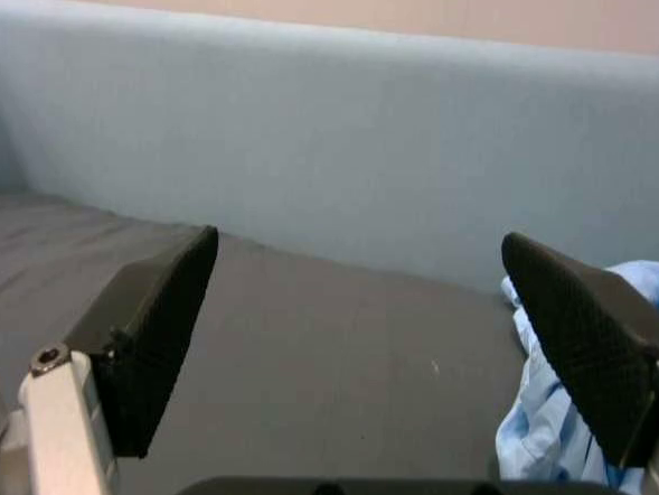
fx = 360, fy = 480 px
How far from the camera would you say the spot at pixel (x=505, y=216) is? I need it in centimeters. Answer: Around 73.7 cm.
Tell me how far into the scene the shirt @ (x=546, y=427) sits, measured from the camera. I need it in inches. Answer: 14.5 in or so.
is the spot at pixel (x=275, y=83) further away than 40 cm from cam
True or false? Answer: True
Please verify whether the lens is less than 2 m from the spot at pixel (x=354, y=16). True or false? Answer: True
